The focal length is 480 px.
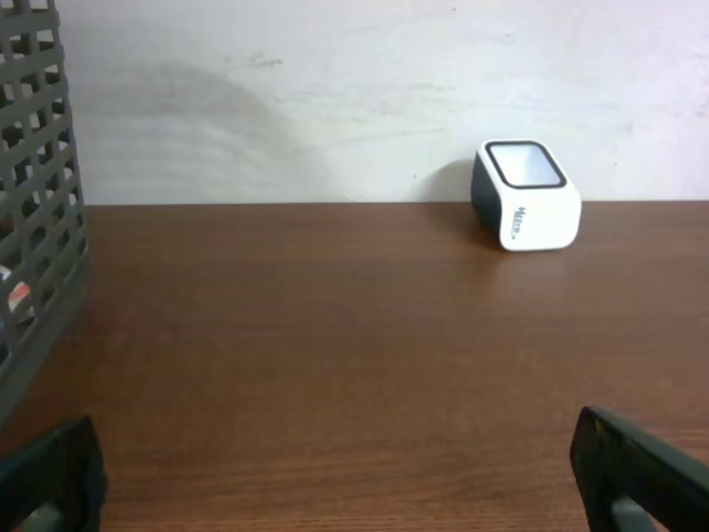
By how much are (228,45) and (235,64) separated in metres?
0.021

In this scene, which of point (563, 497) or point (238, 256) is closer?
point (563, 497)

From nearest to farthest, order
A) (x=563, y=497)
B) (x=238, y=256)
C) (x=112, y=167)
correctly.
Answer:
(x=563, y=497)
(x=238, y=256)
(x=112, y=167)

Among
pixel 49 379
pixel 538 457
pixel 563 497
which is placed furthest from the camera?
pixel 49 379

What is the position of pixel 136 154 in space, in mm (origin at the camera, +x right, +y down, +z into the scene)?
(-269, -137, 580)

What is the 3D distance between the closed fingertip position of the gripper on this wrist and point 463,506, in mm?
207

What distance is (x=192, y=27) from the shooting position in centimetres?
51.7

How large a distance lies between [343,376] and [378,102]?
0.357m

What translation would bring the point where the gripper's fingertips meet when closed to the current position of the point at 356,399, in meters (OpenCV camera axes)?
(0.005, 0.058, 0.235)

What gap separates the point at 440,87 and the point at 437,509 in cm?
46.7

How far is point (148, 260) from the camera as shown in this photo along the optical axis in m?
0.483

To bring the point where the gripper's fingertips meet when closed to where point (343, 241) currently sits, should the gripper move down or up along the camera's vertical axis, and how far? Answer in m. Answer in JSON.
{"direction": "up", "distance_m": 0.061}

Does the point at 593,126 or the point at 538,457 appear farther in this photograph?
the point at 593,126

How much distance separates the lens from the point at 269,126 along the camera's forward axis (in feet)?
1.897

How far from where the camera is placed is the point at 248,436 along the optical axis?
300mm

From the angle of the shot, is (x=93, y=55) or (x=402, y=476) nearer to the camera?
(x=402, y=476)

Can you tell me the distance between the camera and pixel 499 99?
58.5 centimetres

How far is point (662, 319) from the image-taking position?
42.2cm

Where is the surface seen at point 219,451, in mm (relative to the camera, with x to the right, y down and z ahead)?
(-83, 113, 289)

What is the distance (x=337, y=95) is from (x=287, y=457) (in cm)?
42.3

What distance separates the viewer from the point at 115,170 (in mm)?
589

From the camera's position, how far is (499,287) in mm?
461

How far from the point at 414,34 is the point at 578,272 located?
314 mm

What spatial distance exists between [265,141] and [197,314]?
265 mm

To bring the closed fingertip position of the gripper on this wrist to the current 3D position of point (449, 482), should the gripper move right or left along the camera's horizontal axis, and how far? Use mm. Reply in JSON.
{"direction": "right", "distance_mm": 59}

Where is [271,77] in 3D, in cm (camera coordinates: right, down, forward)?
(-9.7, -21.8, 55.1)

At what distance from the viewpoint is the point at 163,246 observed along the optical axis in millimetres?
512
